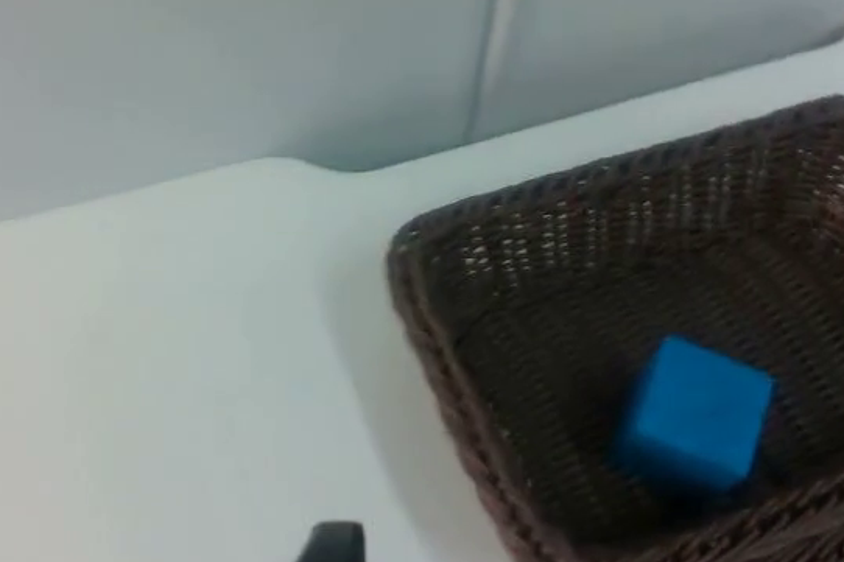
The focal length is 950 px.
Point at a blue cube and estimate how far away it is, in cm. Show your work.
Position in the image: (698, 414)
Edge pixels: (674, 478), (720, 354)
Size in pixels = sqrt((720 - 674)^2 + (478 - 354)^2) = 132 px
Physical size: about 5.8 cm
Depth = focal length * physical size / size in pixels = 950 * 5.8 / 132 = 41.7 cm
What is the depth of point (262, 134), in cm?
53.1
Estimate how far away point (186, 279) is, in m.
0.502
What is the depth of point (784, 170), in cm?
50.8
